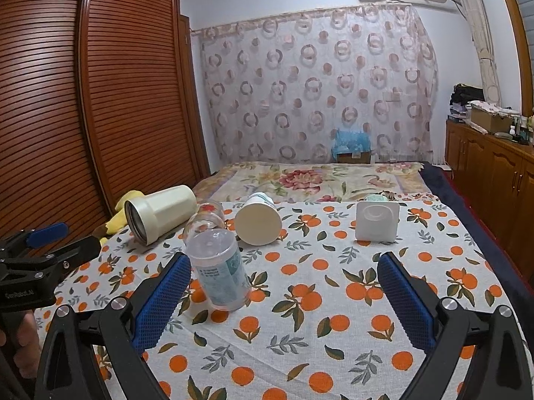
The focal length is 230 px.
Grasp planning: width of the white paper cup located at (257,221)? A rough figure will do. about 7 centimeters
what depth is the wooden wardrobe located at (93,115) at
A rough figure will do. about 67 centimeters
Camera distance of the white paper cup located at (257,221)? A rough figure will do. about 34 centimeters
